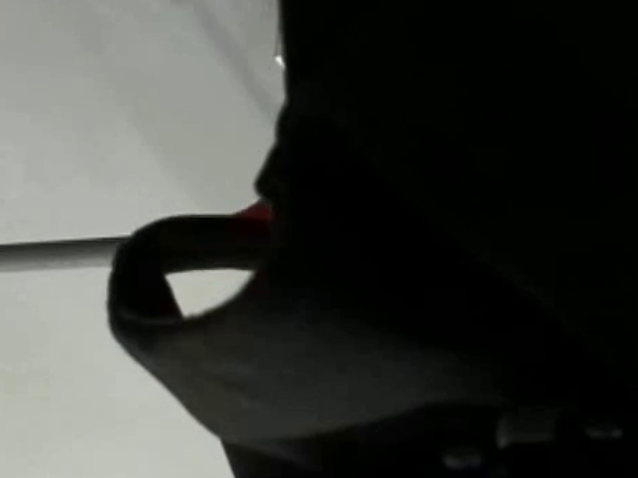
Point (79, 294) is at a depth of 30.8 inches.
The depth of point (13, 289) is 28.7 inches.
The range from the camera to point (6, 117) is 31.1 inches.
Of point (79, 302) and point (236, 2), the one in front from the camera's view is point (79, 302).
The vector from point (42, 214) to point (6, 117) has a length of 3.0 inches.
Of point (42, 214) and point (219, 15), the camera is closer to point (42, 214).
